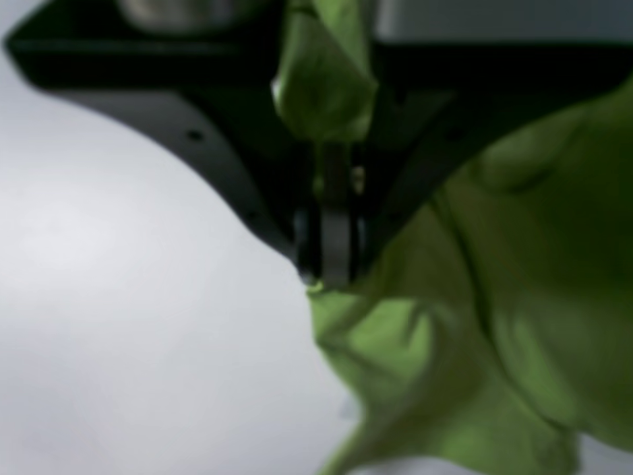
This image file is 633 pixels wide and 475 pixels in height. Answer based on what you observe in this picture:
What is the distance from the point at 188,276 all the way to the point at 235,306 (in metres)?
0.029

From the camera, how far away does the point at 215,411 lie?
0.601ft

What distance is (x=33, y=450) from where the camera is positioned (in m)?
0.172

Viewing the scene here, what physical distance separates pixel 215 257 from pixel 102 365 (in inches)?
2.93

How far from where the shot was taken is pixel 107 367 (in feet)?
0.592

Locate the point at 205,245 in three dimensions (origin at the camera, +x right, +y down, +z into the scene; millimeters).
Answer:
(-59, 4, 189)

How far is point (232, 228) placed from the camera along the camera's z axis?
0.191 metres

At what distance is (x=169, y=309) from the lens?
0.186 metres

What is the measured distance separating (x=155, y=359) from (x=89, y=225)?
0.075 metres

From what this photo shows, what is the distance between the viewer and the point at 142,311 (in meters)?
0.184

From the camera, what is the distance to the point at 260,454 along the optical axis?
182 mm

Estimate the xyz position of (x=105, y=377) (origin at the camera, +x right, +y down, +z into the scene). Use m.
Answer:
(-0.104, 0.069, 0.180)

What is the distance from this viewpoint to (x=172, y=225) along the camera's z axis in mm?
188

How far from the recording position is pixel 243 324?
0.188 meters

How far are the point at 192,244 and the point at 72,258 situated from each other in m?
0.057

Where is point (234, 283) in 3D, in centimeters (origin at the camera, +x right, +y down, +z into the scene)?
(-4.4, 2.4, 18.9)

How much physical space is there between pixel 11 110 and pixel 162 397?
0.545 feet

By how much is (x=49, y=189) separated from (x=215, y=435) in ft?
0.490
